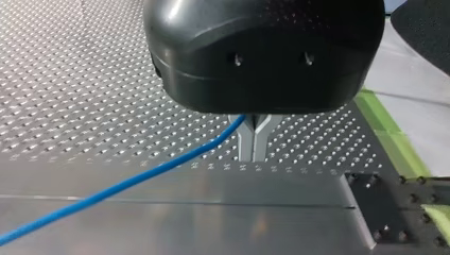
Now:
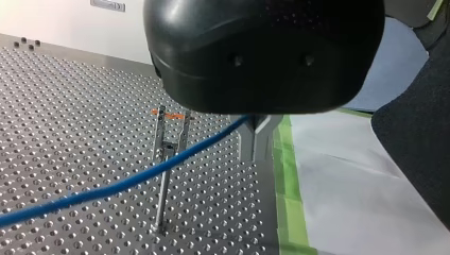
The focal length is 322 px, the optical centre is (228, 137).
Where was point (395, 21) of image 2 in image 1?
out of view
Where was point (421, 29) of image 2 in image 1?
out of view
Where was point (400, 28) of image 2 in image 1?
out of view
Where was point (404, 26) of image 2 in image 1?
out of view
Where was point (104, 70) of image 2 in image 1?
out of view
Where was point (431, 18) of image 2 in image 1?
out of view
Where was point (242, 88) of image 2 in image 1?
on the gripper
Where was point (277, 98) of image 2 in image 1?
on the gripper
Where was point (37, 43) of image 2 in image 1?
out of view
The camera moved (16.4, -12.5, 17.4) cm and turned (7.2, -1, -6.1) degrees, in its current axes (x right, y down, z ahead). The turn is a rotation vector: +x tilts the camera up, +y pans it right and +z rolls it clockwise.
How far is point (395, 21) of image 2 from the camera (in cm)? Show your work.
Same point in image 1: out of view, so can't triangulate
Depth ≈ 111.5 cm
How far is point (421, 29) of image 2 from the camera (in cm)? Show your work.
Same point in image 1: out of view, so can't triangulate
Depth ≈ 107.0 cm
